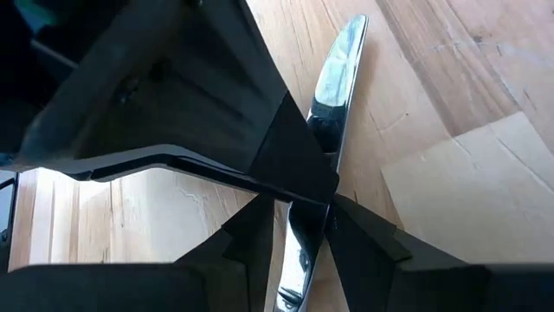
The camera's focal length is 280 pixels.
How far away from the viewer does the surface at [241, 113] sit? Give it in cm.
7.4 cm
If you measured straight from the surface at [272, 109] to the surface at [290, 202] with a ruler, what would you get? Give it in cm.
3.9 cm
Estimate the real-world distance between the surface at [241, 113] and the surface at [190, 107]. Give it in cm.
1.4 cm
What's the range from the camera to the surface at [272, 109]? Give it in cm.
8.0 cm
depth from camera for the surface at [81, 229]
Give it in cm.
19.0 cm
